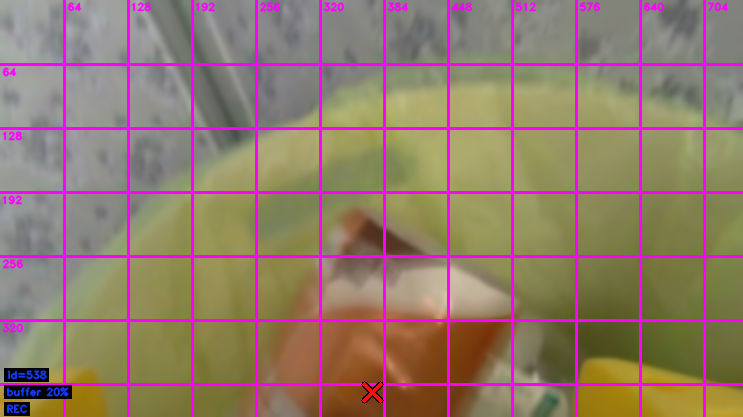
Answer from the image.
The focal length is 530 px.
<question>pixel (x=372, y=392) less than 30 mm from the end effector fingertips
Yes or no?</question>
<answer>no</answer>
